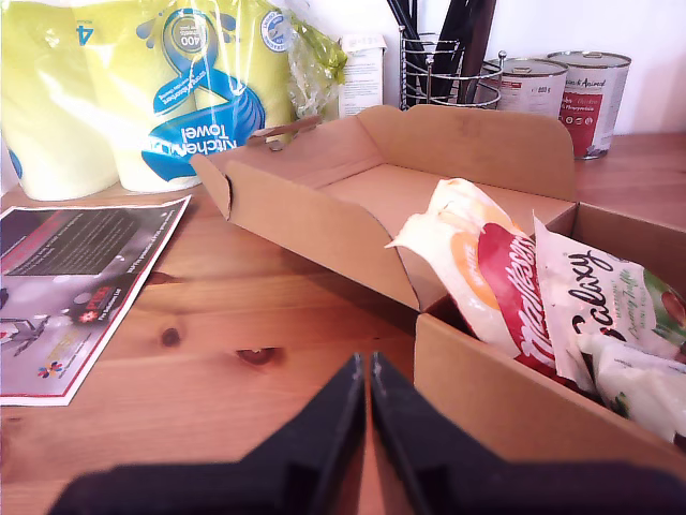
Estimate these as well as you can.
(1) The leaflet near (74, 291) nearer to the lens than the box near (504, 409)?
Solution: no
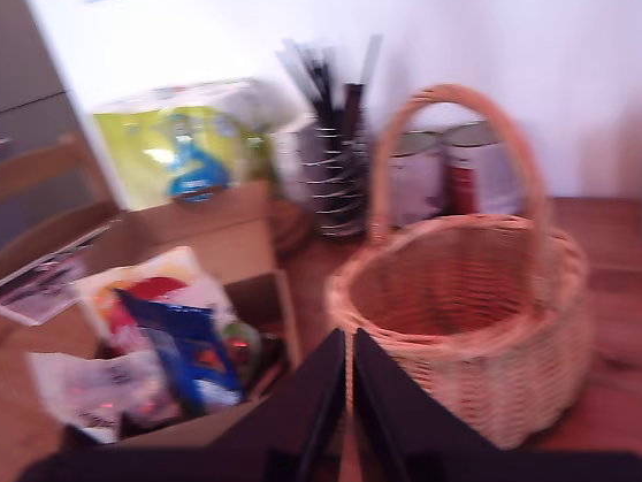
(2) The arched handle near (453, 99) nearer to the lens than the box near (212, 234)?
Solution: yes
